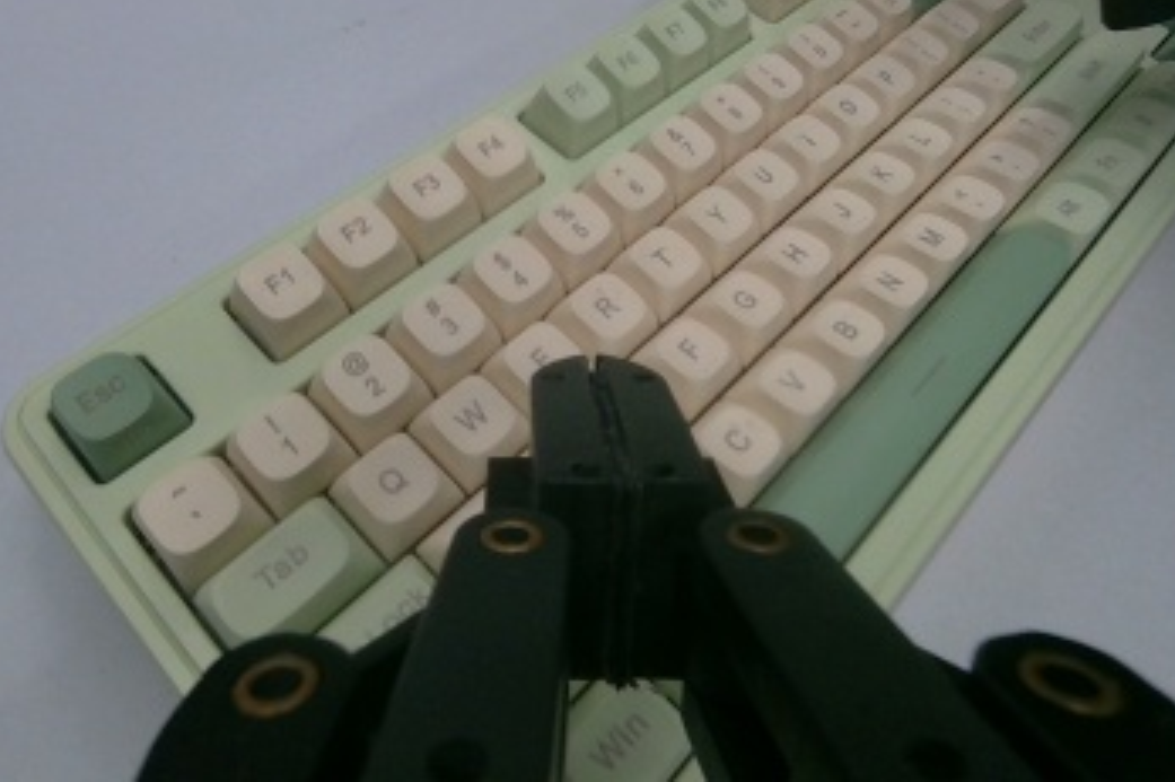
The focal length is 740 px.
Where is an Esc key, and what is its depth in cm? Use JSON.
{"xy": [113, 414], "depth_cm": 12.8}
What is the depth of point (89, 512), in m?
0.128
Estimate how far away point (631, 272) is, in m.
0.159
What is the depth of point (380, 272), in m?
0.152
